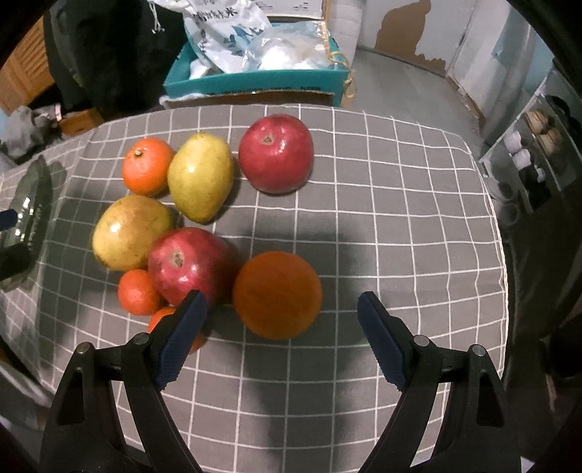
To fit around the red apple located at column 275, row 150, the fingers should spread 66 mm.
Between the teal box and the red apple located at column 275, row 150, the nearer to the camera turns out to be the red apple.
